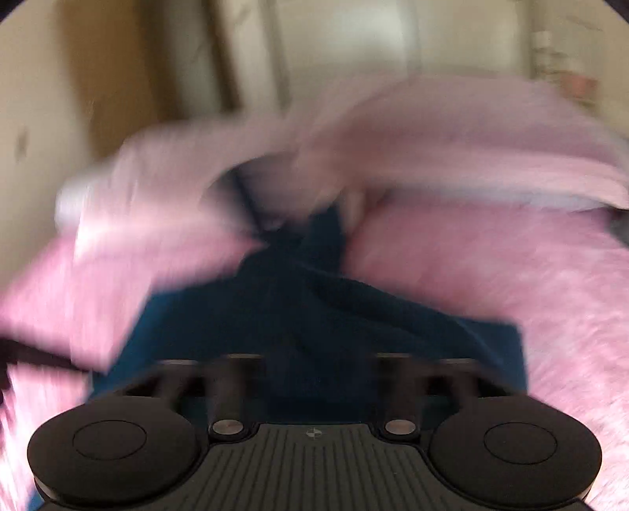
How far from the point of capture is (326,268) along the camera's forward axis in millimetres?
438

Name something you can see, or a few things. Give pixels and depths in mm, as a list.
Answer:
- blurred pale pink blanket (433,138): 466 mm

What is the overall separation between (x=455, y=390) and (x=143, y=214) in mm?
689

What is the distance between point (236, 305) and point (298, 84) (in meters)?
1.814

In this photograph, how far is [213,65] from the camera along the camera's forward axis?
2.169 metres

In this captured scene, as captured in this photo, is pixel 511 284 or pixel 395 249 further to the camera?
pixel 395 249

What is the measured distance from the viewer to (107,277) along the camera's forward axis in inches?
21.76

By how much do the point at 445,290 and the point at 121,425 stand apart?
1.320 ft

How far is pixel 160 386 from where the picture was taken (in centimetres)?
7.2

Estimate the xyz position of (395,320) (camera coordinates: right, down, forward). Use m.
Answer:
(0.097, 0.057, 0.351)

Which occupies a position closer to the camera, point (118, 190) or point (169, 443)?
point (169, 443)

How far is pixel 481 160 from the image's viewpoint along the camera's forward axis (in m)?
0.449

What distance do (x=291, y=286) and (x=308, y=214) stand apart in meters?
0.154

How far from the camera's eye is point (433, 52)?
1.336 metres

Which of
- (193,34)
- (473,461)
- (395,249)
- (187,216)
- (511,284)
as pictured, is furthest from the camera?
(193,34)

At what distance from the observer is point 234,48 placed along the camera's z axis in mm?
1515

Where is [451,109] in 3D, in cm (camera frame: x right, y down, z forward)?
(27.2, -33.0, 47.8)

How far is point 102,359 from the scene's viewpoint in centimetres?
36.4
